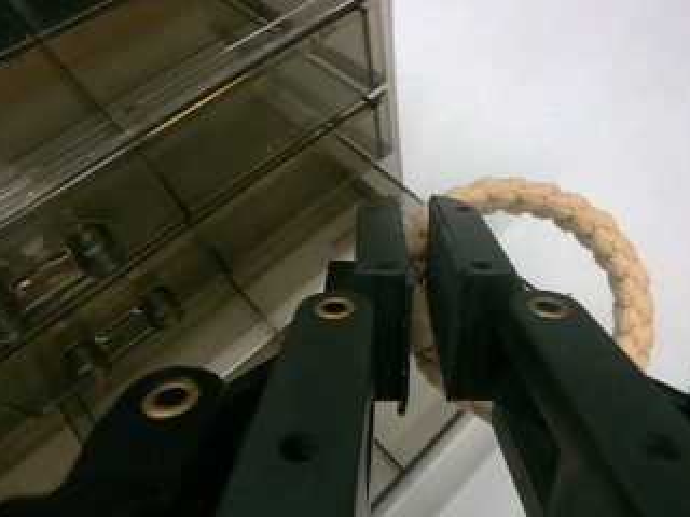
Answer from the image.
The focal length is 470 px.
Between the spot at (268,57) and the spot at (606,100), the one that lies farther from the camera is the spot at (606,100).
Between the spot at (395,121) and the spot at (632,289), the one that lies farther from the camera is the spot at (395,121).
Between the spot at (367,154) and the spot at (149,179), the one that lies farther from the camera is the spot at (367,154).
Judging by eye, the spot at (95,296) is 134 mm from the camera.
The vector from the spot at (149,179) to the spot at (606,100) has a length of 229 mm.
The distance from the spot at (268,57) to the spot at (632,289) is 102 mm.
